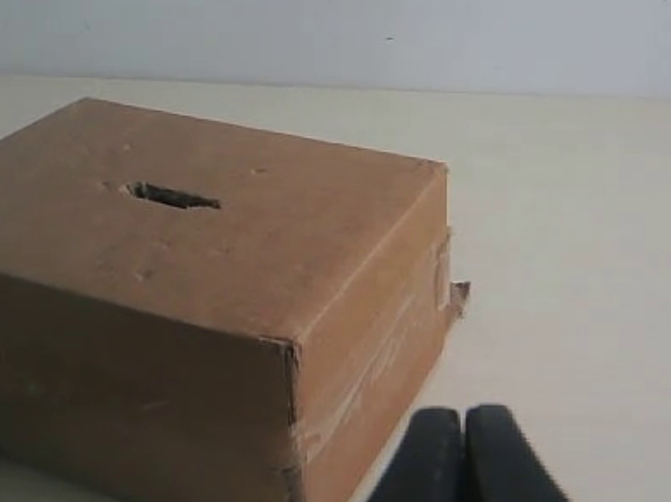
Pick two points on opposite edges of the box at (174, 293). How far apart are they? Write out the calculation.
Actual span ≈ 16.9 cm
Edges: (137, 500), (207, 120)
Apparent span = √((207 − 137)² + (500 − 120)²) = 386 px
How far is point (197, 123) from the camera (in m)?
0.401
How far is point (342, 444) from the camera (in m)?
0.327
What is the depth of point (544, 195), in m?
0.557
